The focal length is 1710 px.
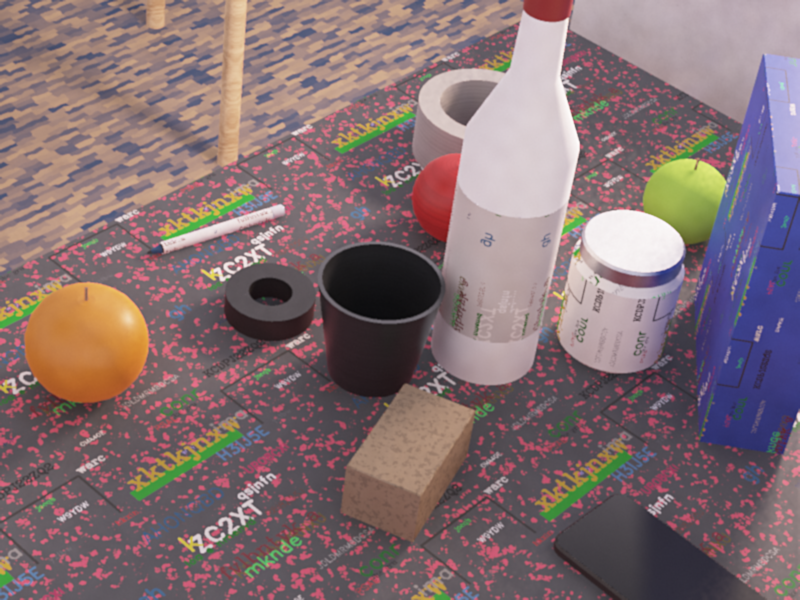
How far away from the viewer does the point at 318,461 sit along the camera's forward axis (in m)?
1.14

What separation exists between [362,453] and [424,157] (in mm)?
384

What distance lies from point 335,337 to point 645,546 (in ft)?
0.82

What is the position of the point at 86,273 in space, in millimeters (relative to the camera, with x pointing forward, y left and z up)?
(1260, 231, 20)

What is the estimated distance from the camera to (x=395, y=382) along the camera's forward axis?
46.66 inches

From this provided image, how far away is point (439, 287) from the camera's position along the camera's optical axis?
1.17 meters

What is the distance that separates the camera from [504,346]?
3.913 feet

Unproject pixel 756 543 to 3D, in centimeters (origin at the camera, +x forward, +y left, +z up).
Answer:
(112.5, -23.5, -16.0)

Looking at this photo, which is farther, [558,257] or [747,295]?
[558,257]

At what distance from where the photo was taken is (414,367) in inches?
46.93

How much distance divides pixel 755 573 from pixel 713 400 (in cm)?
12.6

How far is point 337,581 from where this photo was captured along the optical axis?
106.1cm

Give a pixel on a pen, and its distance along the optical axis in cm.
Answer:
(218, 230), 130.5 cm

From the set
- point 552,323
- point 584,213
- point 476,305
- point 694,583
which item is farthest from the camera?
point 584,213

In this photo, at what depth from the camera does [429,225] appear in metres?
1.31

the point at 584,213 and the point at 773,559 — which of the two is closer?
the point at 773,559

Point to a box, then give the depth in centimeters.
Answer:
(755, 277), 109.8 centimeters

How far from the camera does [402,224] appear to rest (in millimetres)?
1348

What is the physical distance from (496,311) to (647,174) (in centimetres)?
32.4
